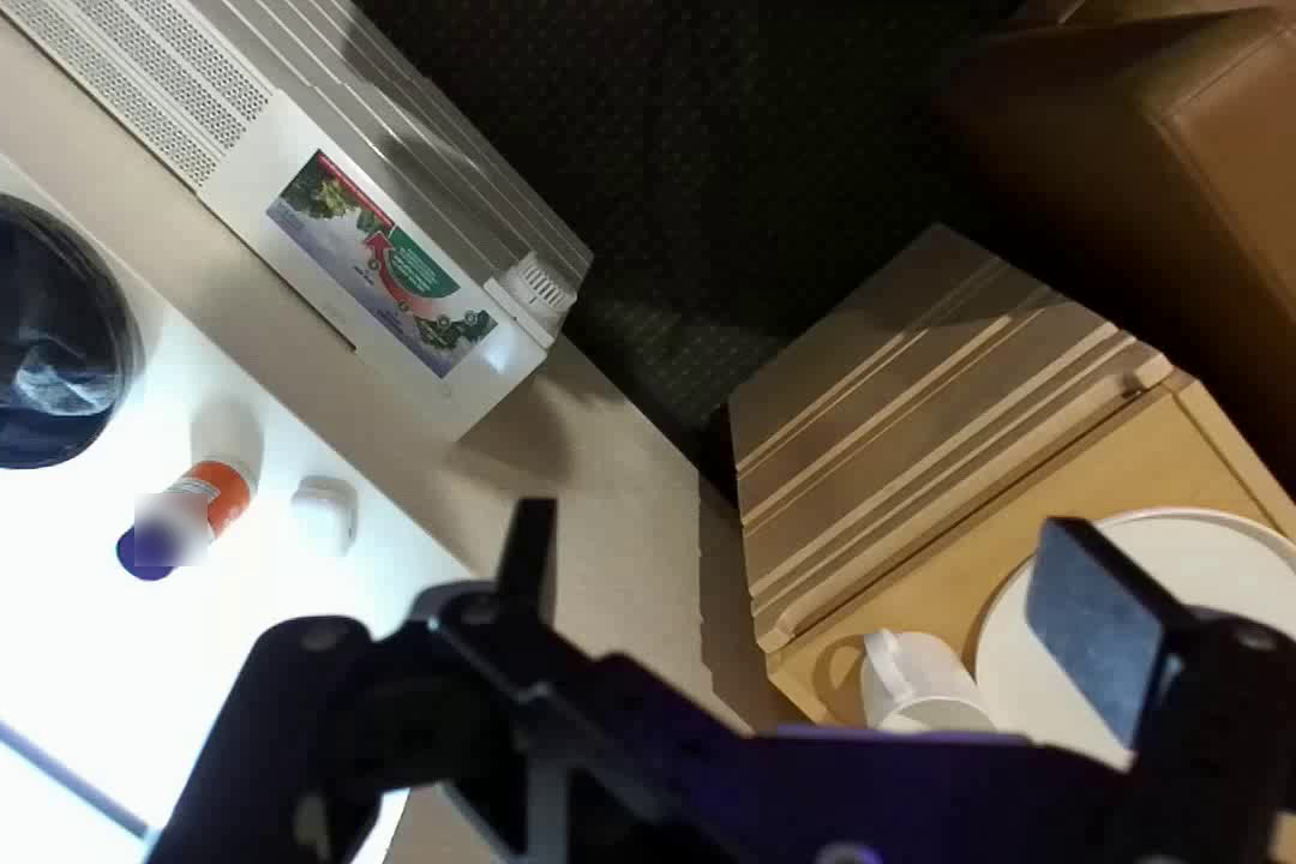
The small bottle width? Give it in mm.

~43 mm

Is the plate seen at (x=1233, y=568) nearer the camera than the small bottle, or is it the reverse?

The small bottle

